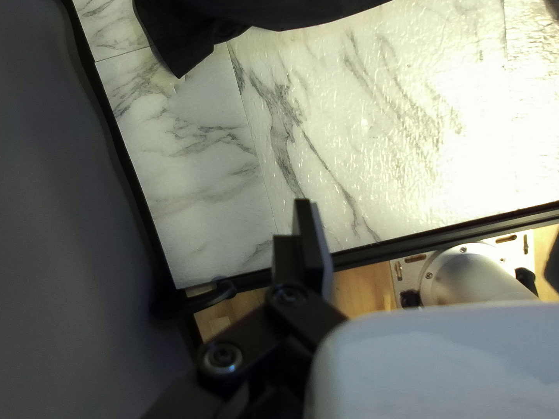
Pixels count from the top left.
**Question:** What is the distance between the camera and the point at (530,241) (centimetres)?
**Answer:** 56.6 centimeters

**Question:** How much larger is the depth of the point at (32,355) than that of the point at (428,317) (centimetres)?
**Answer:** 24.7 centimeters

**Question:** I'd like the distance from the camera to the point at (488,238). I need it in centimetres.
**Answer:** 56.7 centimeters

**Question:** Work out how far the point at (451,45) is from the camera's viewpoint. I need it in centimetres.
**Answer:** 49.8 centimeters

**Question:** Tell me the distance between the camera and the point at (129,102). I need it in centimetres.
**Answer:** 50.7 centimeters

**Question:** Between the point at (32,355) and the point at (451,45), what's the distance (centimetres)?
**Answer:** 52.3 centimeters

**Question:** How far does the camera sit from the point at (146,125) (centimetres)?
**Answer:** 51.6 centimeters

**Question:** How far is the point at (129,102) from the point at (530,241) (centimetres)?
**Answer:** 53.6 centimeters

